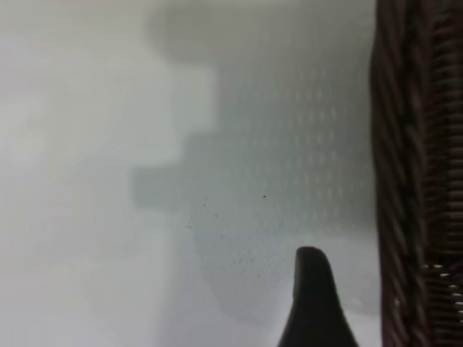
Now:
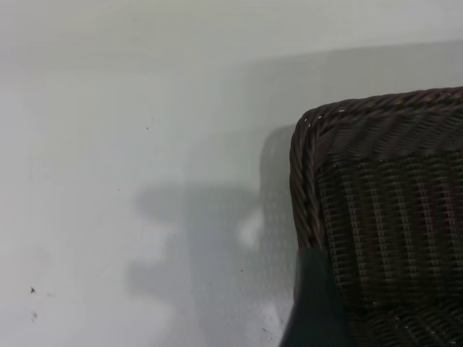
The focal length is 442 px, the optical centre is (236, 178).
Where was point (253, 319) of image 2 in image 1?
[280, 261]
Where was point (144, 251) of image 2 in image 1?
[114, 167]
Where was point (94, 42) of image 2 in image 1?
out of view
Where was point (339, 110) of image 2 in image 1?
out of view
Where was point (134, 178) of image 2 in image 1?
[87, 50]
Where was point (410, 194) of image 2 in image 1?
out of view
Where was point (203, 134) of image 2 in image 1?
out of view
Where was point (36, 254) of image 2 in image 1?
out of view
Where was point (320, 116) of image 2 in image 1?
out of view
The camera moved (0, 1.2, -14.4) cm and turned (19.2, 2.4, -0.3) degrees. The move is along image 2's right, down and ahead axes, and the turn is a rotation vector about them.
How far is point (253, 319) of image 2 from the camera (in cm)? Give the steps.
Same point in image 1: (280, 261)
Lens distortion: small
Without the rotation = (280, 261) rotated by (-19.2, -2.4, 0.3) degrees = (265, 431)
Parallax in y = 431 - 319 = 112 px
Pixels from centre = 431 - 178 = 253 px
Depth = (focal length * move down - pixels from centre * move ahead) / parallax = (442 * 1.2 - 253 * (-14.4)) / 112 = (530.4 - (-3643.2)) / 112 = 4173.6 / 112 = 37.3 cm
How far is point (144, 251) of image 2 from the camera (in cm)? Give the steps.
Same point in image 1: (114, 167)
Lens distortion: small
Without the rotation = (114, 167) rotated by (-19.2, -2.4, 0.3) degrees = (87, 320)
Parallax in y = 320 - 251 = 69 px
Pixels from centre = 320 - 178 = 142 px
Depth = (focal length * move down - pixels from centre * move ahead) / parallax = (442 * 1.2 - 142 * (-14.4)) / 69 = (530.4 - (-2044.8)) / 69 = 2575.2 / 69 = 37.3 cm
